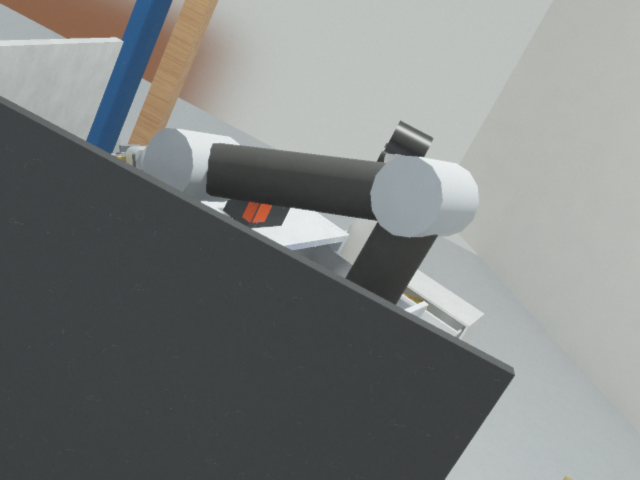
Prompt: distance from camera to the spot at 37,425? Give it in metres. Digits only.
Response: 0.93

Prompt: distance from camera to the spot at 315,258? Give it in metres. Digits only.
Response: 1.60

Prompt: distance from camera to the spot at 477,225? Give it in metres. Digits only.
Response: 6.15

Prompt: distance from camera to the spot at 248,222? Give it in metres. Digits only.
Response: 1.34

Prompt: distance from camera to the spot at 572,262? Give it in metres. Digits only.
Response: 5.03

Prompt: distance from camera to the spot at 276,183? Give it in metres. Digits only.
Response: 0.93

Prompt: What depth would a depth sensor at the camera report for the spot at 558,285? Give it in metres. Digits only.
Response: 5.08

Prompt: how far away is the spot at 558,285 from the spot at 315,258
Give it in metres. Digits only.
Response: 3.88

